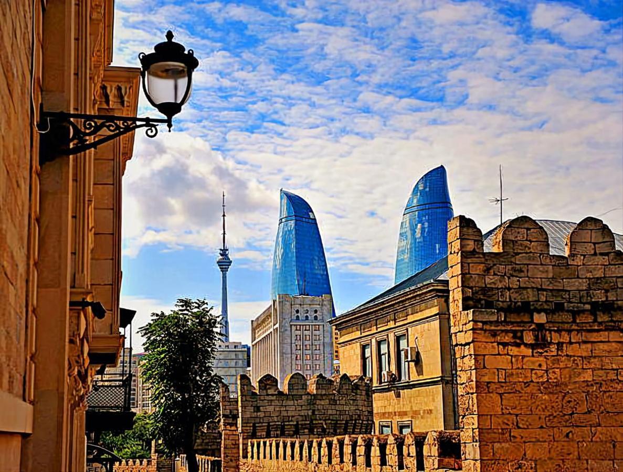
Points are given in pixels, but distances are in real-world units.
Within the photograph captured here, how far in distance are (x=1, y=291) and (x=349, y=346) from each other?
3490 cm

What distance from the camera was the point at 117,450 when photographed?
195ft

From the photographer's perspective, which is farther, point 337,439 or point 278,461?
point 278,461

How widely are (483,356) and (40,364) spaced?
273 inches

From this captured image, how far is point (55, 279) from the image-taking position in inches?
266

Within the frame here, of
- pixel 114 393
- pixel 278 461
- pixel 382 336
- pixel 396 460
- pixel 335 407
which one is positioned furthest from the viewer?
pixel 382 336

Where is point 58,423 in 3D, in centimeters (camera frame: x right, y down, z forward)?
(-179, 133, 651)

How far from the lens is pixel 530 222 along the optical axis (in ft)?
41.4

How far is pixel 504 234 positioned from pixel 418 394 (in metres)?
20.9

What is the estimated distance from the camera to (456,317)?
1245cm

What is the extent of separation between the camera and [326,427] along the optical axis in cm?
2767

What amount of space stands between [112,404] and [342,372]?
22367mm

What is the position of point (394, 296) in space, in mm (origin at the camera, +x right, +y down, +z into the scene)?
(3088, 2238, 34281)

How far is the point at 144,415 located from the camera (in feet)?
130

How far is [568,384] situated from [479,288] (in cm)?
170

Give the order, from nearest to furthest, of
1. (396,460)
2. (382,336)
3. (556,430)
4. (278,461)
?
(556,430) → (396,460) → (278,461) → (382,336)

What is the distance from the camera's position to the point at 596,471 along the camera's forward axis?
11.9 meters

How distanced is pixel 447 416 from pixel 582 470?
19.2 metres

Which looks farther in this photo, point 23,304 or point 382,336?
point 382,336

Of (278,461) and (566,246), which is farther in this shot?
(278,461)

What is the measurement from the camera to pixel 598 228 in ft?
41.4

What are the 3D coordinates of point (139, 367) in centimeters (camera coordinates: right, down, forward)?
(-566, 433, 3034)

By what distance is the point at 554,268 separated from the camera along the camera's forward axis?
12.5 metres
